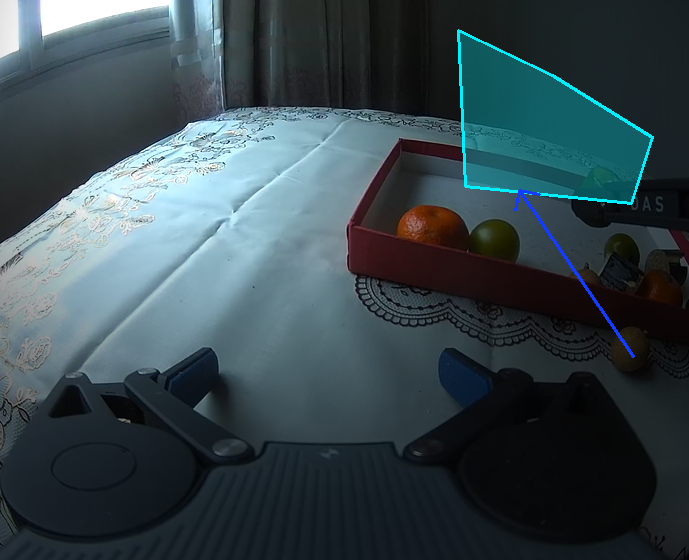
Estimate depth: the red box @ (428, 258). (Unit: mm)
181 millimeters
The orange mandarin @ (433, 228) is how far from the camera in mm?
190 millimeters
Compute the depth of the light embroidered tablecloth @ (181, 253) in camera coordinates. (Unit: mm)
223 millimeters
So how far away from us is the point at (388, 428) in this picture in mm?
131 millimeters
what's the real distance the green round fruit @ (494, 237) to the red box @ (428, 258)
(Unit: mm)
49 millimeters
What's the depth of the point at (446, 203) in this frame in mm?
280 millimeters
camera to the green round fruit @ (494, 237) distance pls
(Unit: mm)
191 millimeters
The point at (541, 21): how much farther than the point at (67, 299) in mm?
530 millimeters
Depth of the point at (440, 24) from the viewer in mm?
947 millimeters
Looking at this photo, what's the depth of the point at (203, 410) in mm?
133 millimeters
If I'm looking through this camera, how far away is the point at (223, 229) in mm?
246 millimeters
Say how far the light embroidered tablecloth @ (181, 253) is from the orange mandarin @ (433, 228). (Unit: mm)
173 millimeters
